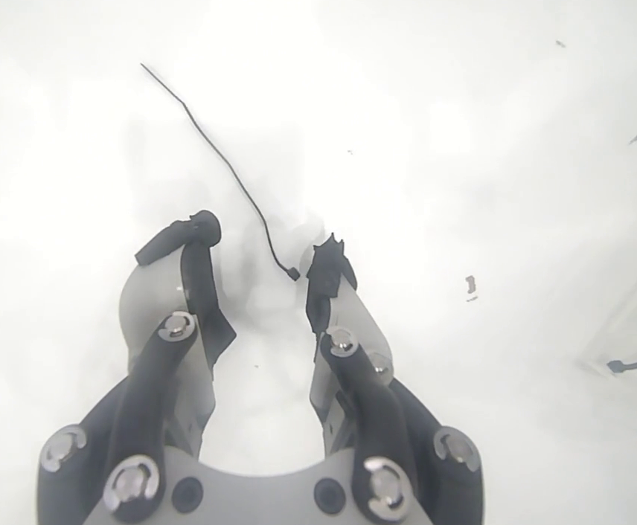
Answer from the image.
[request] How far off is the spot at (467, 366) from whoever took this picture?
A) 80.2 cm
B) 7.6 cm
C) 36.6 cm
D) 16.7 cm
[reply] D
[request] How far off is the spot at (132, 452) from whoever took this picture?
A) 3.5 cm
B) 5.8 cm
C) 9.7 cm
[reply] B
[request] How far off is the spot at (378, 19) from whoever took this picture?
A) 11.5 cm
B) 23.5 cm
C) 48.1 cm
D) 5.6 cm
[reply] A
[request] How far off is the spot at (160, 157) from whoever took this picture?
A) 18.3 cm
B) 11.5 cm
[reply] B
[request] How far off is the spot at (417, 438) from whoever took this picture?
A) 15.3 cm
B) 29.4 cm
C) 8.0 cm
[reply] C
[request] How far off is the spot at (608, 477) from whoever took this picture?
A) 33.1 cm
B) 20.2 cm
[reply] B
